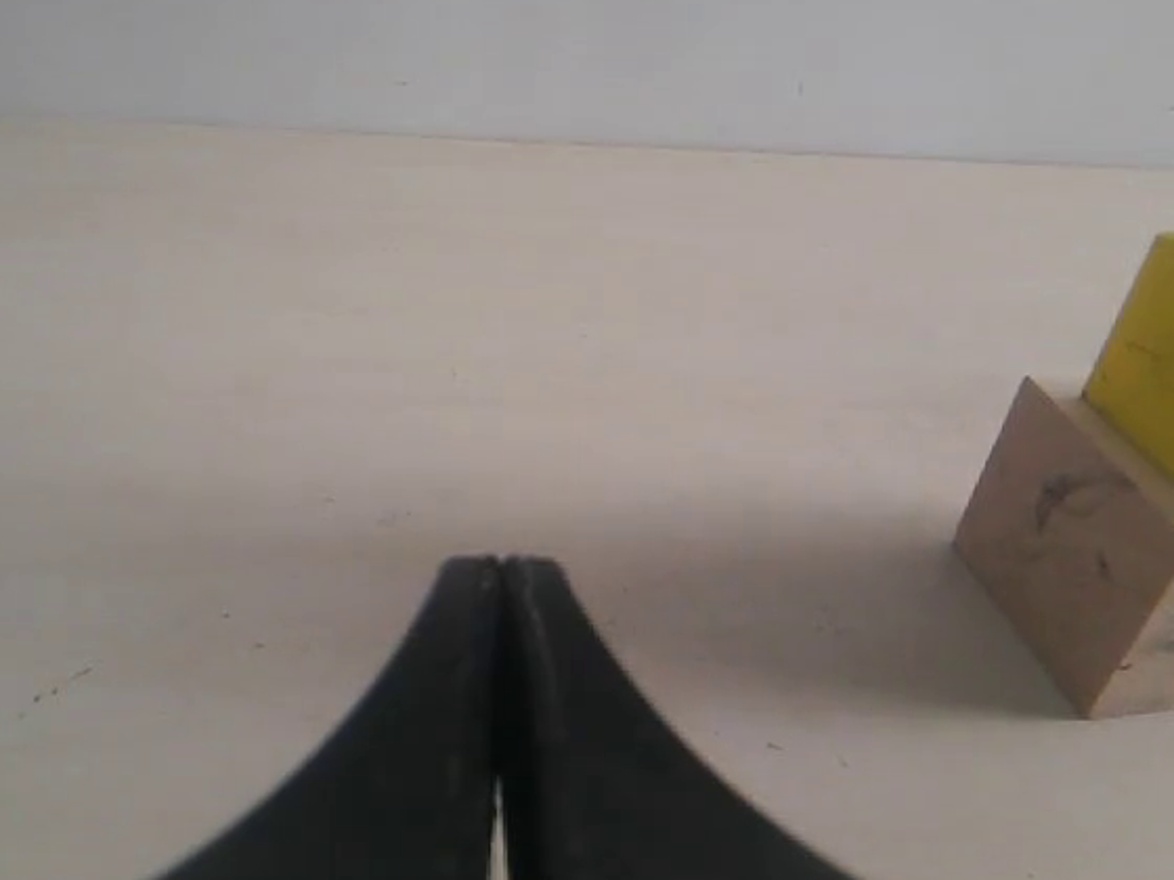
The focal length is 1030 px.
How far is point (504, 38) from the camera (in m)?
0.636
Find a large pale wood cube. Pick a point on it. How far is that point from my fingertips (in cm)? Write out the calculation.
Where the fingertips would meet: pixel (513, 634), depth ≈ 12.0 cm
Large pale wood cube: pixel (1063, 537), depth ≈ 33.0 cm
Forward = object depth - fingertip depth = 33.0 - 12.0 = 21.0 cm
Right of the fingertips ≈ 17.7 cm
Down from the fingertips ≈ 2.4 cm
Straight-line distance = sqrt(forward^2 + right^2 + down^2) = sqrt(21.0^2 + 17.7^2 + 2.4^2) = 27.6 cm
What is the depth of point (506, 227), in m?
0.569
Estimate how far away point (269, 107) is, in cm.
65.7
